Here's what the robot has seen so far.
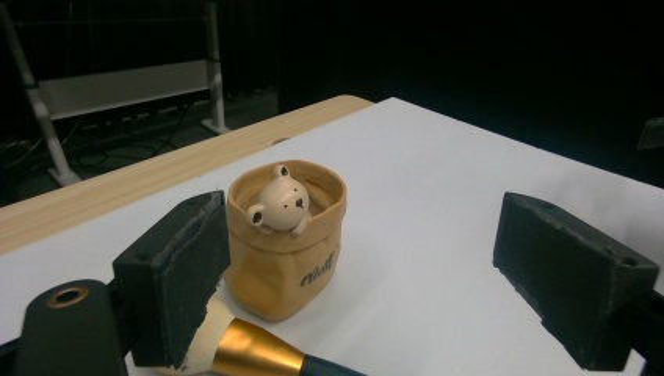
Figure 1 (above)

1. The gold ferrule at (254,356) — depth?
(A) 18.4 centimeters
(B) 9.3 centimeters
A
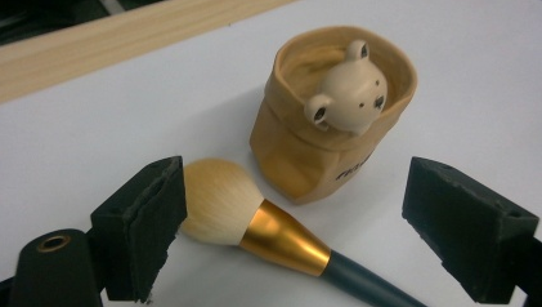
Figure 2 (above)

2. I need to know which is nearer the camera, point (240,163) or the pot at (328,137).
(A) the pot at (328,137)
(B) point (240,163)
A
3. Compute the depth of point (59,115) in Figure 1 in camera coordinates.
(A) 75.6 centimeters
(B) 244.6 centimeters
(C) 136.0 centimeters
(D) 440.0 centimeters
C
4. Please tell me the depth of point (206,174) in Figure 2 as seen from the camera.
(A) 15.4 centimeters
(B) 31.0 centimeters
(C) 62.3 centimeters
A
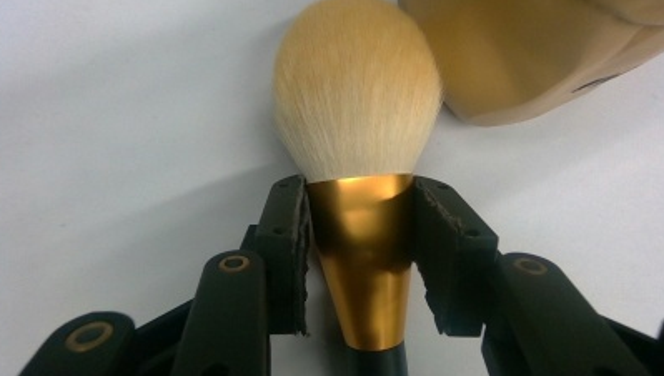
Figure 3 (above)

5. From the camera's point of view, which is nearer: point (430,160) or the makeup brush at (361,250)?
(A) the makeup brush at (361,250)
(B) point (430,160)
A
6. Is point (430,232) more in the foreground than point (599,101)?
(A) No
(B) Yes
B
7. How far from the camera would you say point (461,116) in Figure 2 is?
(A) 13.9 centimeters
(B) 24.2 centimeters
B
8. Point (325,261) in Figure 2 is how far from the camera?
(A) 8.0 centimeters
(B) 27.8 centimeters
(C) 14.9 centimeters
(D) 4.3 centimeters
C
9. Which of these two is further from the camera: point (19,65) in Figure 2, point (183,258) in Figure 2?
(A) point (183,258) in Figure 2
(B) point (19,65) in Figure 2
B
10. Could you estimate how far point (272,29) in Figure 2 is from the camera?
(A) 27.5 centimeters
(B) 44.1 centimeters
A
